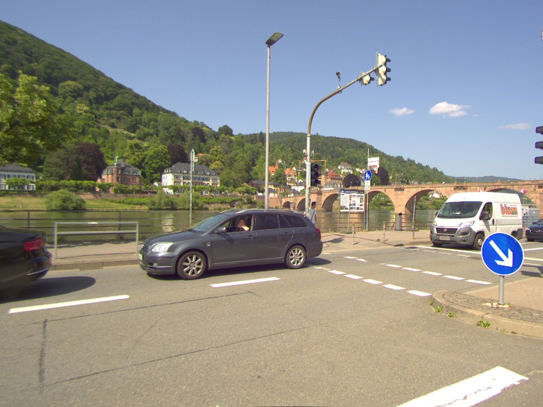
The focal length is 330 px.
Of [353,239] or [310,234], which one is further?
[353,239]

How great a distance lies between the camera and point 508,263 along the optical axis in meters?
4.49

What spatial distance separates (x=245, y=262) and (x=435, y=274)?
4.48 metres

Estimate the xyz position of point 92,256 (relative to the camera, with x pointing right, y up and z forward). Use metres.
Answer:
(-4.79, -1.36, 9.32)

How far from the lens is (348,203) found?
19019 millimetres

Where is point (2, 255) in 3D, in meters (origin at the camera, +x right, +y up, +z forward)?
(-4.17, -0.77, 5.52)

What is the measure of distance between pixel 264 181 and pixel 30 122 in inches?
287

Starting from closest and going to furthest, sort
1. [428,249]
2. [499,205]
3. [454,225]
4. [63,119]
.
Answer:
[63,119] < [428,249] < [454,225] < [499,205]

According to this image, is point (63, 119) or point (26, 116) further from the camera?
point (63, 119)

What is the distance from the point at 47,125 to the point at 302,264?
899 centimetres

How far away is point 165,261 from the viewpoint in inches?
278

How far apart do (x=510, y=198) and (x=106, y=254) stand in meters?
16.7

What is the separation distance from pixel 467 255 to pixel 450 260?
58.7 inches

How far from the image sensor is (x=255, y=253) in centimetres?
809

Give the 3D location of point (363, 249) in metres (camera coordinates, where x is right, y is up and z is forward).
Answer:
(3.49, -1.67, 12.43)

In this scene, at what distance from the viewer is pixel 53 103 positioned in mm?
10885

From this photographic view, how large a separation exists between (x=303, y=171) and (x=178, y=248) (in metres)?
7.09

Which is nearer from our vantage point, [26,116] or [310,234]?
[310,234]

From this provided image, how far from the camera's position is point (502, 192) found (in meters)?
14.6

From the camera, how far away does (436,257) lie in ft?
33.2

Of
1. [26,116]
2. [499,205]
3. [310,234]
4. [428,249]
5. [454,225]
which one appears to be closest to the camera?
[310,234]

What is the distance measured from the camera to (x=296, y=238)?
8.63 metres

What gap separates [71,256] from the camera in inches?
360
